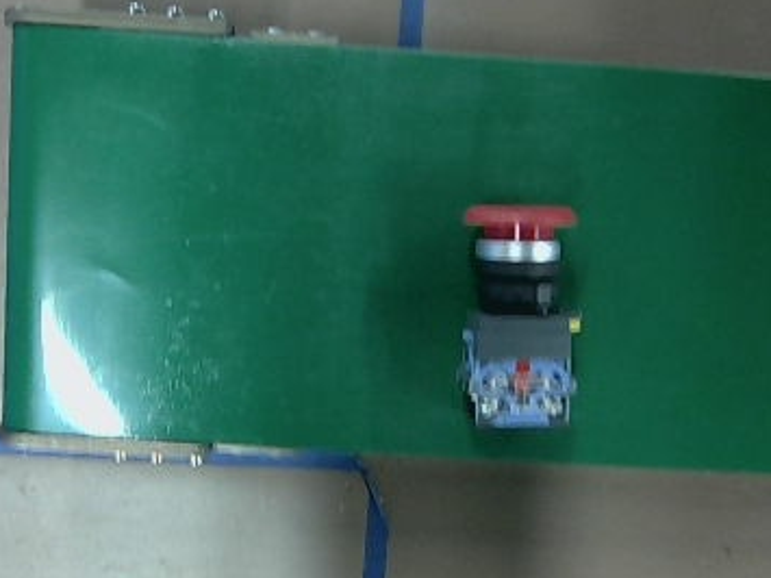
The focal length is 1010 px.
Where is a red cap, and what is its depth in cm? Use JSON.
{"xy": [504, 222], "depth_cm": 36.8}
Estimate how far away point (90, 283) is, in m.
0.371
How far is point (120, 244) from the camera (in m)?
0.370
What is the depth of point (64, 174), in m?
0.366
